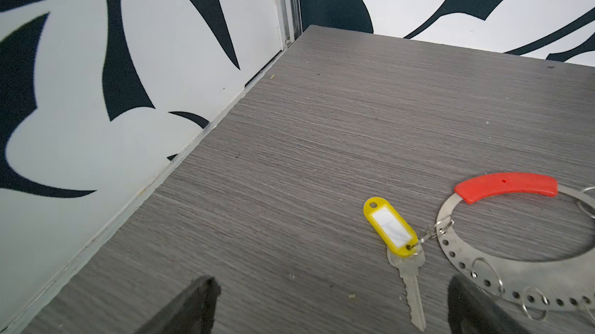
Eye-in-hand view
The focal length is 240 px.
Prompt: Would advancing the gripper 200 mm along its pointing direction leave the fingertips short of the point level with the yellow key near <385, 219>?
Options: No | Yes
Response: No

Prompt: Is the yellow key near <385, 219> located right or left of the gripper in the camera view?
Options: left | right
Response: right

